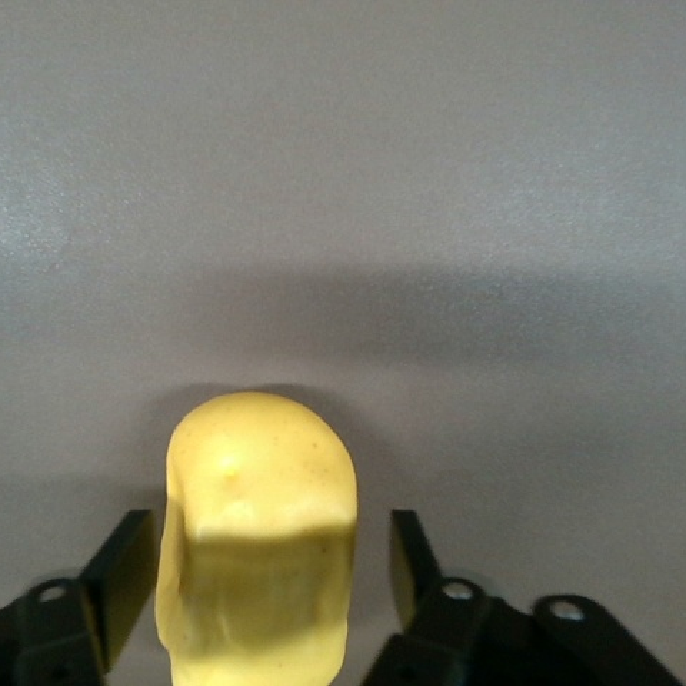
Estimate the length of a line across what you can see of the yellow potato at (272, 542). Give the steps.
True span ≈ 5.1 cm
Edge pixels: (164, 534), (353, 549)
Apparent span = √((353 − 164)² + (549 − 534)²) = 190 px
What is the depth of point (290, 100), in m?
0.16
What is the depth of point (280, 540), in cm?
13.6
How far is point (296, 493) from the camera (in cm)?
13.8
